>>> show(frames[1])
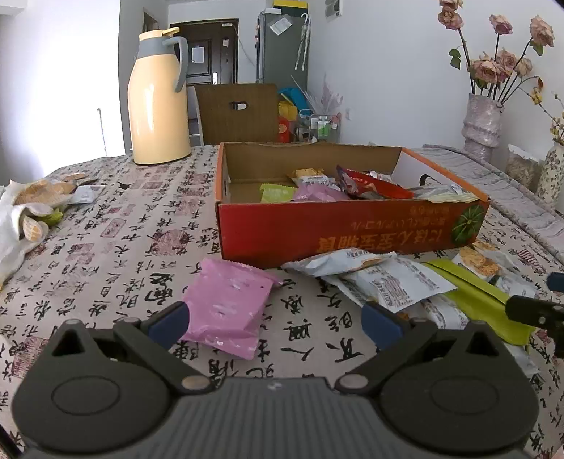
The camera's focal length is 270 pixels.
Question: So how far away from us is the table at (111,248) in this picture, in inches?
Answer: 10.5

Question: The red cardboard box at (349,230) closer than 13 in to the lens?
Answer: Yes

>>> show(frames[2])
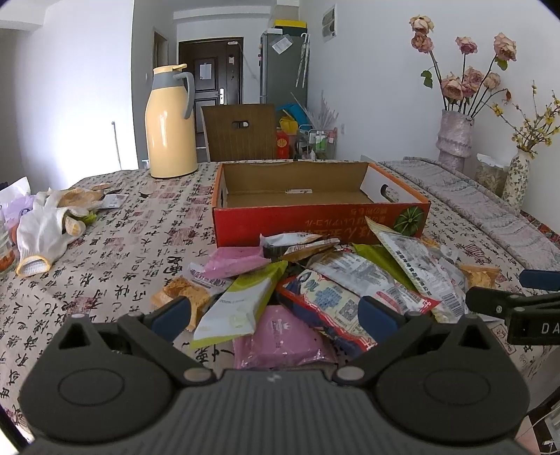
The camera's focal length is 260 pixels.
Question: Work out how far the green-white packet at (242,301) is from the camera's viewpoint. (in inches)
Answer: 8.7

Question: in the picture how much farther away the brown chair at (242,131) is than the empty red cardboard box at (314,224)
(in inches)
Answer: 36.3

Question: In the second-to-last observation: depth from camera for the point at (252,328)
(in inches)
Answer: 7.0

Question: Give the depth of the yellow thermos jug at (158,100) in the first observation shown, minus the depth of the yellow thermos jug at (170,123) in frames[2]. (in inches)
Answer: -4.4

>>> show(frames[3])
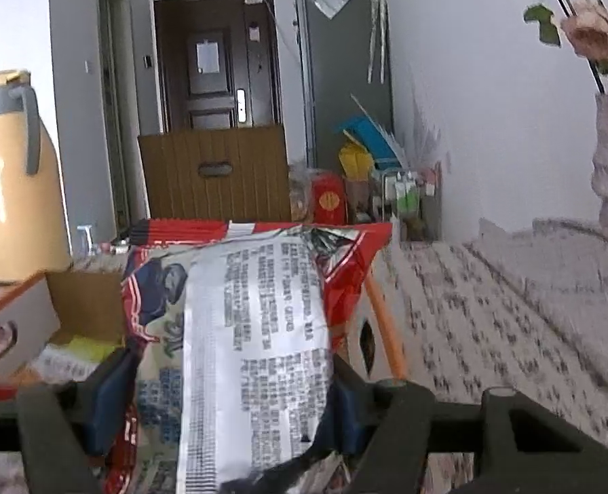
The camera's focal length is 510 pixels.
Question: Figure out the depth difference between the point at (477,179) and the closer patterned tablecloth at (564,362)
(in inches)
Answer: 49.8

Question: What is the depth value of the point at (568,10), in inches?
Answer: 22.7

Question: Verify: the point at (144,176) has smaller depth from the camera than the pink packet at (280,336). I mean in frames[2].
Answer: No

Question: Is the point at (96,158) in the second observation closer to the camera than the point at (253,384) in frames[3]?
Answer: No

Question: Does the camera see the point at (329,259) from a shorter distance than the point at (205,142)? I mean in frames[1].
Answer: Yes

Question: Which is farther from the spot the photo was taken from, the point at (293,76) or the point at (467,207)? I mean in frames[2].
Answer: point at (293,76)

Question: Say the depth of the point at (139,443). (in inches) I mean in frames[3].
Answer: 4.3

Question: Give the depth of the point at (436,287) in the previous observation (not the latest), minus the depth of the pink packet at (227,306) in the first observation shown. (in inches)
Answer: 1.5

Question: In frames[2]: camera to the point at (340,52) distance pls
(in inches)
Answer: 69.4

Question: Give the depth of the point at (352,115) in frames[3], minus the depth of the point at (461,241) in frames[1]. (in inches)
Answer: 111.1

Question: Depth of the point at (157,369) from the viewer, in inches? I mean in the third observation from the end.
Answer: 2.4

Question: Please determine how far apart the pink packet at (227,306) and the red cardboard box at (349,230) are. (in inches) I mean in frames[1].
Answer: 5.1

